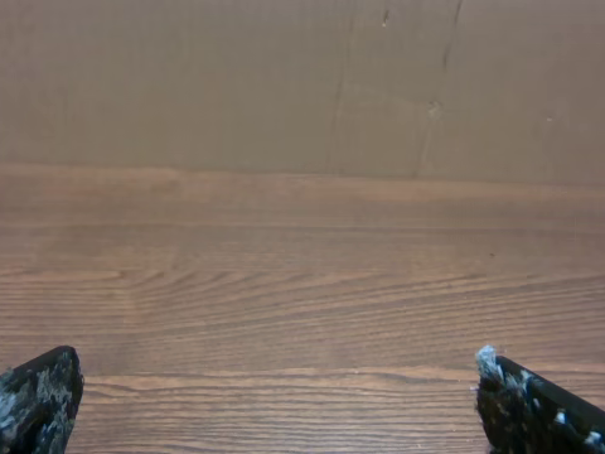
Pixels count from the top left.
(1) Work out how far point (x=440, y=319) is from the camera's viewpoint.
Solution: 376 mm
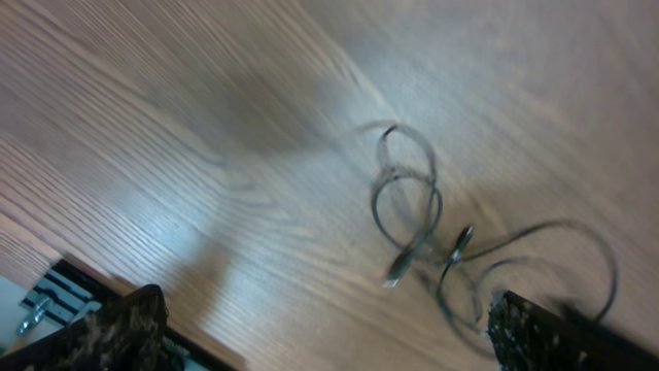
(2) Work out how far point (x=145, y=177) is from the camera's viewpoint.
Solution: 345 mm
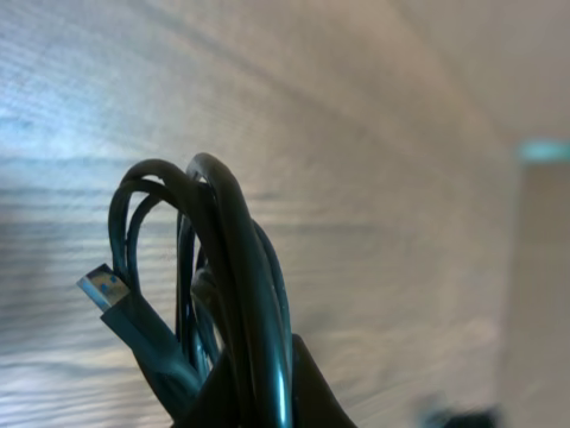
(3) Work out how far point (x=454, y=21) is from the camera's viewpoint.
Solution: 463 mm
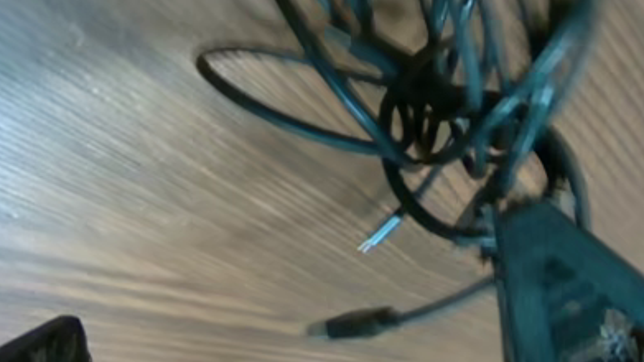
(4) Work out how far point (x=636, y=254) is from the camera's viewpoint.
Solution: 474 mm
